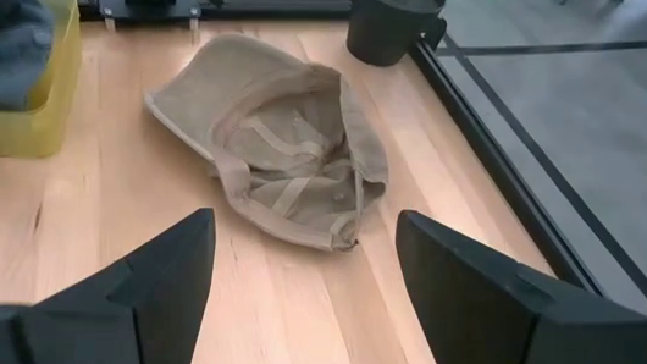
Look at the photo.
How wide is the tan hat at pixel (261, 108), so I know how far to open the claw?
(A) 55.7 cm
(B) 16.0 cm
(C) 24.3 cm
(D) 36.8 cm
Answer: (B)
